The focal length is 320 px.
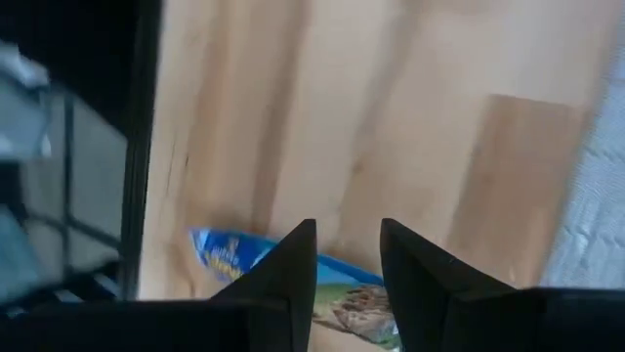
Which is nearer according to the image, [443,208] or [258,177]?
[443,208]

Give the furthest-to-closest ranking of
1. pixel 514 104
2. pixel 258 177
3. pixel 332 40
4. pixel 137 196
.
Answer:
pixel 137 196 > pixel 258 177 > pixel 332 40 > pixel 514 104

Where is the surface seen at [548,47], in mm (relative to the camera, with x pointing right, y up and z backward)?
(87, 49, -119)

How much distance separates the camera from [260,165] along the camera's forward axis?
0.579ft

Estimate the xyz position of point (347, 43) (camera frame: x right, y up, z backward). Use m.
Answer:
(0.013, 0.063, -0.149)

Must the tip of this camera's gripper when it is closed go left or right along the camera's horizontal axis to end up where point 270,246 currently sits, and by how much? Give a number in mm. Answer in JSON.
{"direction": "left", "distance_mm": 37}

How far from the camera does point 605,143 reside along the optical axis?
116 mm

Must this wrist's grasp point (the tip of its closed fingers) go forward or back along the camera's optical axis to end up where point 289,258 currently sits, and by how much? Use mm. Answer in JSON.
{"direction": "back", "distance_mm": 34}

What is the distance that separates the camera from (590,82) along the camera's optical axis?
0.379 feet

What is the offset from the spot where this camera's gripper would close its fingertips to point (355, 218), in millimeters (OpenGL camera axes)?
(8, -2, -48)

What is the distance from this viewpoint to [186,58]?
189mm

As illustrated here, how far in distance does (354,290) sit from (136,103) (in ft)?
0.595

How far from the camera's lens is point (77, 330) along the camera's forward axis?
0.036m

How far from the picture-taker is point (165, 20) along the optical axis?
0.192m

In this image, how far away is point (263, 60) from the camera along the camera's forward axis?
168mm

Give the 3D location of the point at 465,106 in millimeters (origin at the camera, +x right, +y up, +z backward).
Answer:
(62, 30, -133)

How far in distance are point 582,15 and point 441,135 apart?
2.49 inches

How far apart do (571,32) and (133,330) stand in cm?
15.7

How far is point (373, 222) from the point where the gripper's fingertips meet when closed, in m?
0.048

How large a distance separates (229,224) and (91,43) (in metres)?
0.162

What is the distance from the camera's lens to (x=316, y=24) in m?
0.154

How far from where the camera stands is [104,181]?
23.1 centimetres

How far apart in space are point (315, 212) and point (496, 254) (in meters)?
0.085

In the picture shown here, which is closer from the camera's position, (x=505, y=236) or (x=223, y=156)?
(x=505, y=236)

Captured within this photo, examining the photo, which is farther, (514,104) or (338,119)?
(338,119)

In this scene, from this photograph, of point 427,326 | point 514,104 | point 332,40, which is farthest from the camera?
point 332,40

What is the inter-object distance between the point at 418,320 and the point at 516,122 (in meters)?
0.095
